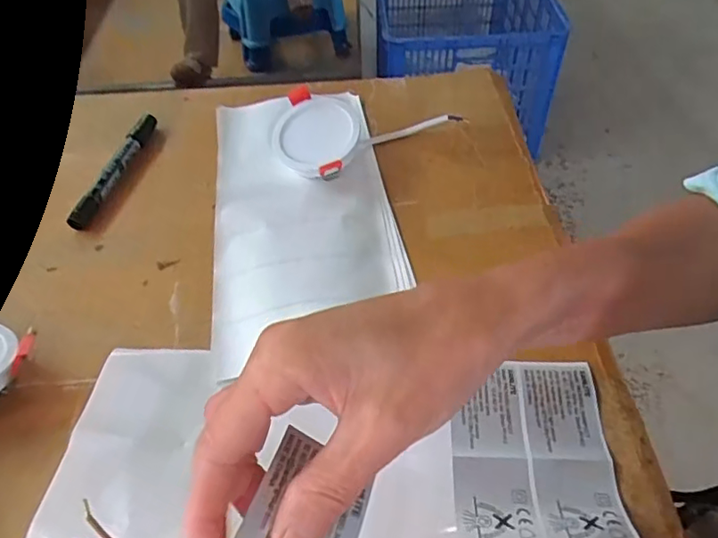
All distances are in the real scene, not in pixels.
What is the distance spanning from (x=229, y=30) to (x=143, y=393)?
7.484 ft

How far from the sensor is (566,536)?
0.894 feet

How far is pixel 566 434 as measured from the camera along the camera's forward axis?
0.320 metres

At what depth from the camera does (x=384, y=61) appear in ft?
5.471

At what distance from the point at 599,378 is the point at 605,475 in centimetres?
6.1

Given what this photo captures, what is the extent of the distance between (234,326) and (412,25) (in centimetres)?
211.6

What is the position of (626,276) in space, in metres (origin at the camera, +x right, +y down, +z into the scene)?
(0.118, 0.003, 0.252)

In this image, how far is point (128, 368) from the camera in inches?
13.87

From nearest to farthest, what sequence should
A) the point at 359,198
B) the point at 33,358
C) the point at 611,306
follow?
the point at 611,306, the point at 33,358, the point at 359,198

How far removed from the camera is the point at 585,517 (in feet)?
0.932

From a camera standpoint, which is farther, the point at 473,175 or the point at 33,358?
the point at 473,175

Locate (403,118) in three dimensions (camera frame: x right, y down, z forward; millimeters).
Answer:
(45, -152, 579)

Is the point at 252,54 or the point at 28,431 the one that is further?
the point at 252,54

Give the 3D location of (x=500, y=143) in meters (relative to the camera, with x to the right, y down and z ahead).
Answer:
(0.123, -0.109, 0.498)

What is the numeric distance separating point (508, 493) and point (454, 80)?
38.6 centimetres

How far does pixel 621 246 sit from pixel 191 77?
5.998ft

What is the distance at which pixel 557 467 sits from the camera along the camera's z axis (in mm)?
304

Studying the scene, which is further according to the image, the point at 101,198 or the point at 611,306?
the point at 101,198

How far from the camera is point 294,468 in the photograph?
0.687 ft

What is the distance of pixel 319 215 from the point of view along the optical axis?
434 mm

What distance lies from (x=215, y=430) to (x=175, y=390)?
0.169 metres

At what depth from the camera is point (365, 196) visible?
460 millimetres

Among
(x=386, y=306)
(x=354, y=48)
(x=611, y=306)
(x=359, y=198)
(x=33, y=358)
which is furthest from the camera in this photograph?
(x=354, y=48)
